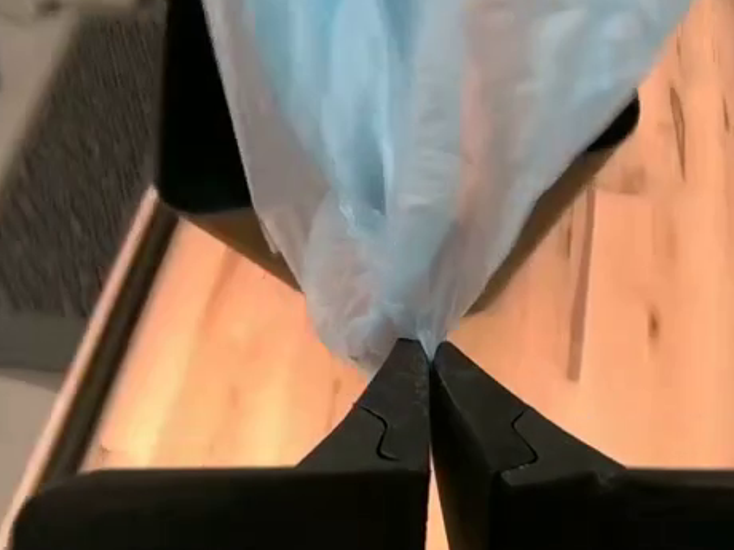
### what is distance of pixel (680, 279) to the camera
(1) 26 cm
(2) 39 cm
(2)

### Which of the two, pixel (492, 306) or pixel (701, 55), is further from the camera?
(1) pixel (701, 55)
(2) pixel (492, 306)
(1)

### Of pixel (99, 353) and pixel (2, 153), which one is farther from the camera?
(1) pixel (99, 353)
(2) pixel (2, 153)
(2)

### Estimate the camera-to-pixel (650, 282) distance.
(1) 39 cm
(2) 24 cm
(1)

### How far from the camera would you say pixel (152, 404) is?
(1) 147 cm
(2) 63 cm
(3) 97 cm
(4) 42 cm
(4)

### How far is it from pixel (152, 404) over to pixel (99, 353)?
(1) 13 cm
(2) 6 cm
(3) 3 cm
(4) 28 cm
(2)

